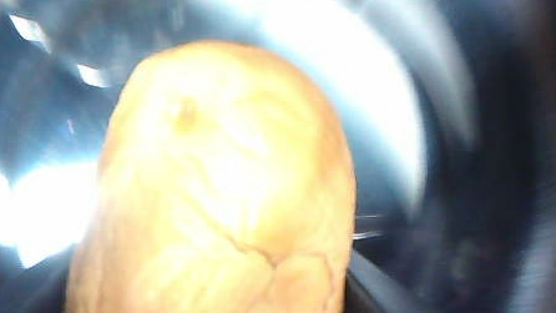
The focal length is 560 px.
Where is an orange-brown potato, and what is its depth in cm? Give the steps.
Location: (207, 279)
Opposite edges: (92, 223), (348, 256)
Size in pixels = √((348 - 92)² + (256 - 223)²) = 258 px
Physical size ≈ 4.8 cm
Depth = focal length · physical size / size in pixels = 560 · 4.8 / 258 = 10.4 cm
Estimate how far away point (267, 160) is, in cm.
9.8
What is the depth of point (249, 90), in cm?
10.3
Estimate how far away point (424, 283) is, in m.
0.176
